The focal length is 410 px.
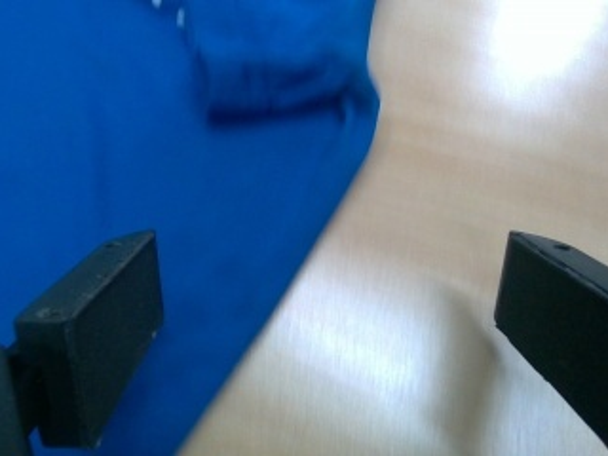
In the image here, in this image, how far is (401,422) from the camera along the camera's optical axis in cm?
9.5

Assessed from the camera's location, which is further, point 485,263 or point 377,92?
point 377,92

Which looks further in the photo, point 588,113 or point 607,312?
point 588,113

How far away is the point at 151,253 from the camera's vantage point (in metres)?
0.084

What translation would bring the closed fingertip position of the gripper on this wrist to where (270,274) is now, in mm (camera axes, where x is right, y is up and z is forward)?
(-13, -5, -14)

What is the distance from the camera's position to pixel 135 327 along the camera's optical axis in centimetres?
7.7

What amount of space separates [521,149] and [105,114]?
0.137 meters

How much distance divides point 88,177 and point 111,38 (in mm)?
73

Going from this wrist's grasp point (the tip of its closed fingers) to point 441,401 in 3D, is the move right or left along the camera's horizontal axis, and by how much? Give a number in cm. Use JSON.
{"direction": "right", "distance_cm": 2.7}

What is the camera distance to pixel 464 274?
0.377 feet

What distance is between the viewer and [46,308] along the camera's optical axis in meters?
0.061

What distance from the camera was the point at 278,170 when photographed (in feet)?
0.380

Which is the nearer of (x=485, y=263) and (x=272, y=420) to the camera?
(x=272, y=420)

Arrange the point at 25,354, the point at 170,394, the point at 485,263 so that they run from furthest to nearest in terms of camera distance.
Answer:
the point at 485,263 → the point at 170,394 → the point at 25,354

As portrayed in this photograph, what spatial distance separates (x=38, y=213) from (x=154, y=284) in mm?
47

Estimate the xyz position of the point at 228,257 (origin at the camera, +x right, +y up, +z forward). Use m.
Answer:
(-0.018, -0.007, 0.099)

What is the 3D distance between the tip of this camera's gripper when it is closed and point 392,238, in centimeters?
2.1

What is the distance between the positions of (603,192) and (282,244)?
104 millimetres

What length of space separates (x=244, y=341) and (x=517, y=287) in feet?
0.196

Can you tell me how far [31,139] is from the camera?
4.88 inches

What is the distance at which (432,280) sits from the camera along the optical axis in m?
0.114

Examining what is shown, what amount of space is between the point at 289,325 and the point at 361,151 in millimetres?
62

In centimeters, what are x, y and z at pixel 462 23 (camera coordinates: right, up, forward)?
(6.5, 8.4, 17.1)

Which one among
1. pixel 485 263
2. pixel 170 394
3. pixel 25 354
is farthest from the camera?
pixel 485 263

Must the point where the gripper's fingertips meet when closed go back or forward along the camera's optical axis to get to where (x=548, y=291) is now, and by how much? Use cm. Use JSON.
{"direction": "back", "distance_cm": 3.7}

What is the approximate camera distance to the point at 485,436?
9.5 cm

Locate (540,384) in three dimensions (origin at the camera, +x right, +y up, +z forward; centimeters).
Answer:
(5.7, -3.8, 10.1)
